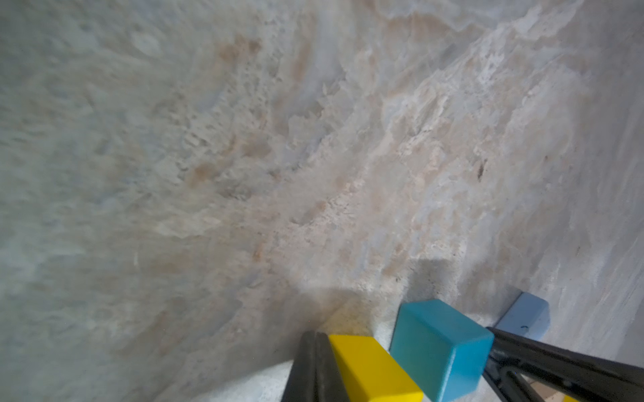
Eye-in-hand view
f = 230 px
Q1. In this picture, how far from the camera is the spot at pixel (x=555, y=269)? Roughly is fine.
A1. roughly 19 cm

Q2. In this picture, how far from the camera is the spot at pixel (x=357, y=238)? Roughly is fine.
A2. roughly 10 cm

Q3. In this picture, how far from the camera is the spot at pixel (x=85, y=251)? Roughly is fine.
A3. roughly 6 cm

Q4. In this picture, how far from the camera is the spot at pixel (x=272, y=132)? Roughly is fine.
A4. roughly 7 cm

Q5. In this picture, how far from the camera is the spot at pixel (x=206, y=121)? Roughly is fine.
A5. roughly 7 cm

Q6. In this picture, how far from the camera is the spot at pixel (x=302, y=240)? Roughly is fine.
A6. roughly 9 cm

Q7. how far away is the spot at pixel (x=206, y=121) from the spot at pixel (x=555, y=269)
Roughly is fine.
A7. roughly 28 cm

